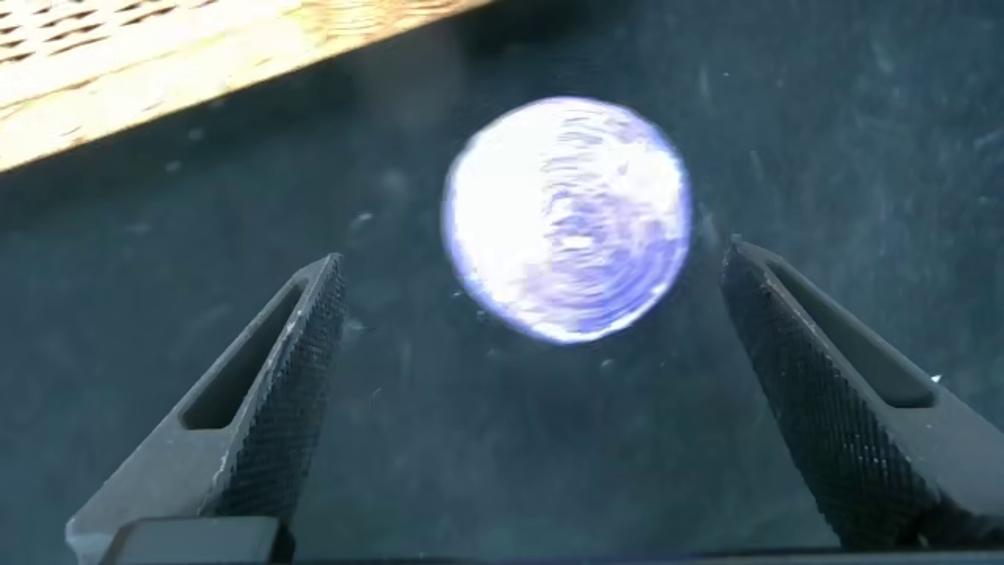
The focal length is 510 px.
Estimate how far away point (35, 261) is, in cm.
21.4
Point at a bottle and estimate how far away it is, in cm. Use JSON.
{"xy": [568, 217], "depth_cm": 12.7}
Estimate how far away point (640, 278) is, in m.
0.133
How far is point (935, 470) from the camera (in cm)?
6.6
